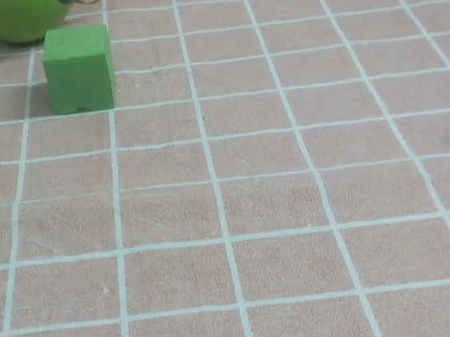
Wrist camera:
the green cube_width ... 3.7 centimetres.
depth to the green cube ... 38.9 centimetres.
